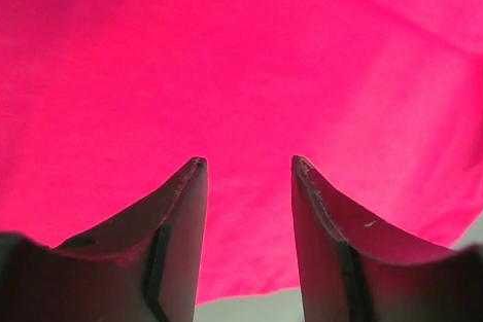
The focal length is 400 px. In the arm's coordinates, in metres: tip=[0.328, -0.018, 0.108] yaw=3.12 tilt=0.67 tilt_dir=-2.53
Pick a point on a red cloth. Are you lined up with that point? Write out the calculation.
Red cloth: pixel (117, 24)
Going straight down, the gripper lands at: (158, 83)
Offset right in the image ≈ -0.017 m
Offset up in the image ≈ 0.036 m
Image right, in the arm's axes = (cos(yaw), sin(yaw)) = (cos(3.12), sin(3.12)) = (-1.000, 0.022)
Image up, in the arm's axes = (-sin(yaw), cos(yaw)) = (-0.022, -1.000)
Move = offset right * image right + offset up * image up = -0.017 * (-1.000, 0.022) + 0.036 * (-0.022, -1.000) = (0.016, -0.036) m
New position = tip + move = (0.328, -0.018) + (0.016, -0.036) = (0.344, -0.054) m
Distance to move = sqrt(0.016^2 + (-0.036)^2) = 0.039 m
Lined up (within 0.02 m)? 0.039 >= 0.02, so no
